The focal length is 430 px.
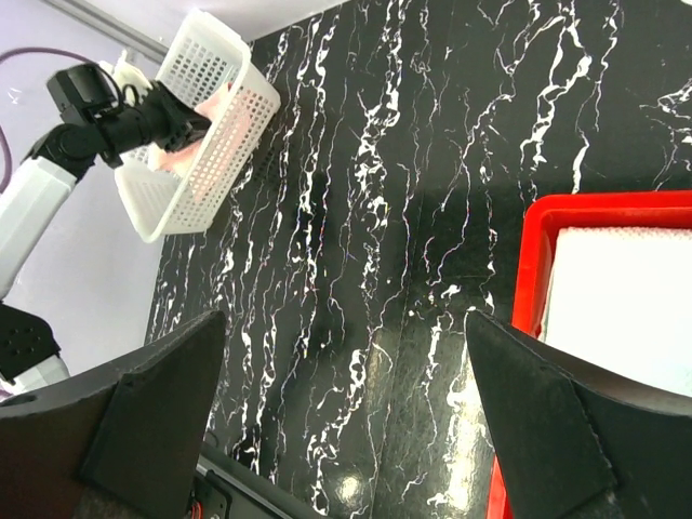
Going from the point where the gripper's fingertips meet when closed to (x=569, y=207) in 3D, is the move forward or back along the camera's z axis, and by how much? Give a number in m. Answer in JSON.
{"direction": "forward", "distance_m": 0.165}

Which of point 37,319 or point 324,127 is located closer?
point 37,319

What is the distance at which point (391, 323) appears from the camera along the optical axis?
0.489 m

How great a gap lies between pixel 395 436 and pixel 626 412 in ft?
1.416

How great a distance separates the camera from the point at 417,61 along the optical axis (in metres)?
0.528

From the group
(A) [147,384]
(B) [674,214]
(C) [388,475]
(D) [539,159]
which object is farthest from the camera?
(C) [388,475]

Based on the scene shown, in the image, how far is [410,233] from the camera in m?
0.493

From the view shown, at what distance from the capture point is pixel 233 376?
652mm

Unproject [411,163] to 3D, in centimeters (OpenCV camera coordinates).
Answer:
(7.3, -12.1, 50.9)

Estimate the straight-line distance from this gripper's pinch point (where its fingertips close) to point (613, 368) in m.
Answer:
0.241

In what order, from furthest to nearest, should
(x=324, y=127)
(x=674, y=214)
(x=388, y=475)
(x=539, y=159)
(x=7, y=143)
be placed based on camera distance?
(x=7, y=143), (x=324, y=127), (x=388, y=475), (x=539, y=159), (x=674, y=214)

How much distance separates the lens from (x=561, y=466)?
0.084m

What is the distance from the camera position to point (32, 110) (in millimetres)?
719

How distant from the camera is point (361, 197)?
21.64 inches

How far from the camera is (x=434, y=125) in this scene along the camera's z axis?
49.7 cm

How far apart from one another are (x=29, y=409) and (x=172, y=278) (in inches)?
31.81

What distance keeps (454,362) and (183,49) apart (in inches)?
27.63

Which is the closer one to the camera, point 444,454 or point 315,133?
point 444,454

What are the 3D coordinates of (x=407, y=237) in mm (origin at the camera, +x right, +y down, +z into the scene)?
(66, -31, 496)

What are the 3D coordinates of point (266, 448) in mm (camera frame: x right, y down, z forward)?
(-116, 254, 583)

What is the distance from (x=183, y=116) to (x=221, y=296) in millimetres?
293

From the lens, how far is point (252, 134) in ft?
2.263

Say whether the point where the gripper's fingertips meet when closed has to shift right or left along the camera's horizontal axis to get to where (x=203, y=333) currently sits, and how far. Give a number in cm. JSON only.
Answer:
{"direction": "left", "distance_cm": 4.2}

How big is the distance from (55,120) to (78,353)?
430 millimetres

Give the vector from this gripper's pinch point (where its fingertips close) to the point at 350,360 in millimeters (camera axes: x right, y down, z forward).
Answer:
(2, 98, 368)

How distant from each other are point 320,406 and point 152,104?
502 mm
